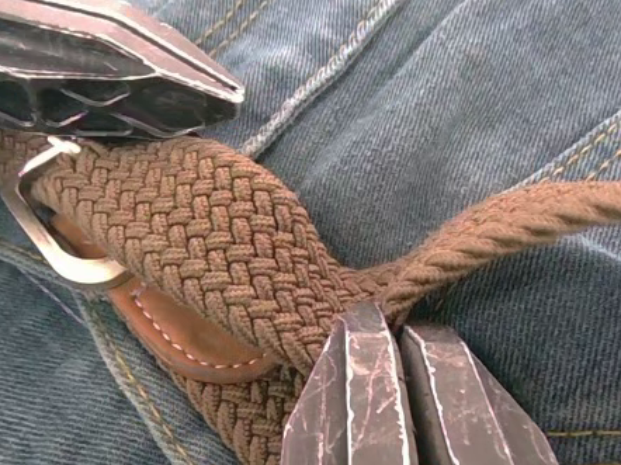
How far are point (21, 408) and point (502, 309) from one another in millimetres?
99

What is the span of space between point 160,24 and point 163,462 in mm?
90

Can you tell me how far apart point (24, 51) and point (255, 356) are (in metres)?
0.07

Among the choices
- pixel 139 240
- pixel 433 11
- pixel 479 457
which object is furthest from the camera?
pixel 433 11

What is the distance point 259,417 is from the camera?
0.10 meters

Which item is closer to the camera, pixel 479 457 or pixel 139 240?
pixel 479 457

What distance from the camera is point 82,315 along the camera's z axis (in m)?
0.13

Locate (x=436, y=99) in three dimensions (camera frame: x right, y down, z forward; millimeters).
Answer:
(30, -31, 129)

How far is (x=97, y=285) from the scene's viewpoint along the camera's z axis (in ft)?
0.38

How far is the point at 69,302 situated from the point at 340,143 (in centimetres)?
7.2

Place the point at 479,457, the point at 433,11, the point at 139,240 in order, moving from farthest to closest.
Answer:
1. the point at 433,11
2. the point at 139,240
3. the point at 479,457

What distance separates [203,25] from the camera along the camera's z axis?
0.16m

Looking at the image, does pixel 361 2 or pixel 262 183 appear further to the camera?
pixel 361 2

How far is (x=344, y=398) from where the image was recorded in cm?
6.6

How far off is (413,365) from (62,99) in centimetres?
8.8

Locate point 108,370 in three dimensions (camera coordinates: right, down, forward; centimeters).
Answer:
(-4.2, 2.9, 11.7)

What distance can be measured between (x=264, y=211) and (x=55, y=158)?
54 mm

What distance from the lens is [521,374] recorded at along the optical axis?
9.0 cm

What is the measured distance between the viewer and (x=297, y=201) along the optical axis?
0.371 feet

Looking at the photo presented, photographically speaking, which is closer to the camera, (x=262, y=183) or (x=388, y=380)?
(x=388, y=380)

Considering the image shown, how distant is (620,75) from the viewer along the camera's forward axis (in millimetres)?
126

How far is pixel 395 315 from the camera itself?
0.308 ft

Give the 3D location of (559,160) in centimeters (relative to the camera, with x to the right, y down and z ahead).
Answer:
(5.4, -1.5, 11.6)
